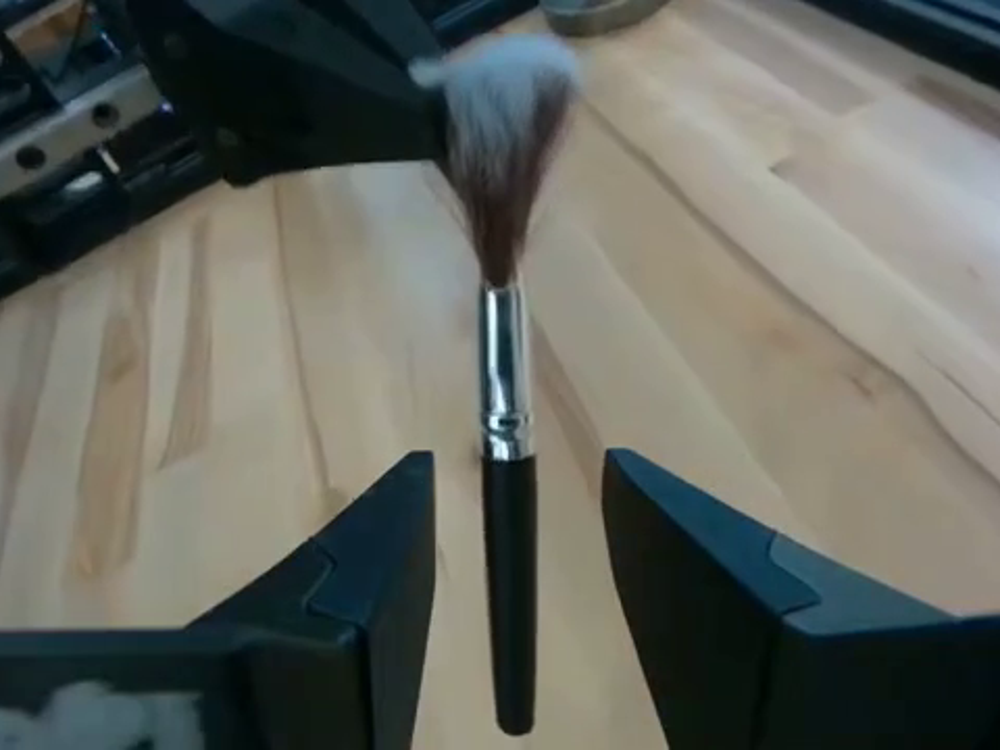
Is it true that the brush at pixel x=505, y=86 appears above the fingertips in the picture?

Yes.

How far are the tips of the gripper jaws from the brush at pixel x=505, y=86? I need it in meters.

I'd put it at 0.067 m.

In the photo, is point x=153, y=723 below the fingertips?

Yes.

